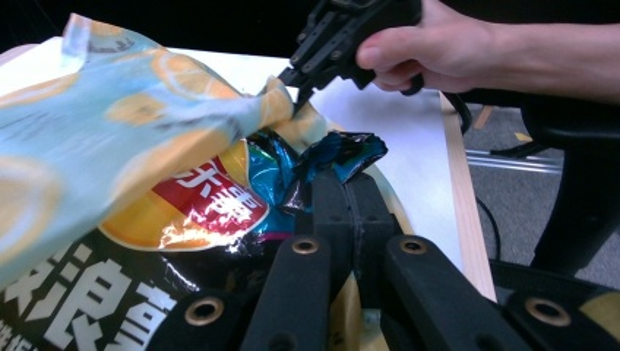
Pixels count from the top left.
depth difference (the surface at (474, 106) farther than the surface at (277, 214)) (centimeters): 130
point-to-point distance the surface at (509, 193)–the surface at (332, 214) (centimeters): 129
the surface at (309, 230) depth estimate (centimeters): 9
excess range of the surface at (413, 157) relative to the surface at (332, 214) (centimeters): 19
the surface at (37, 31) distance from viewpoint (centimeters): 110
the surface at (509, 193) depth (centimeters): 115
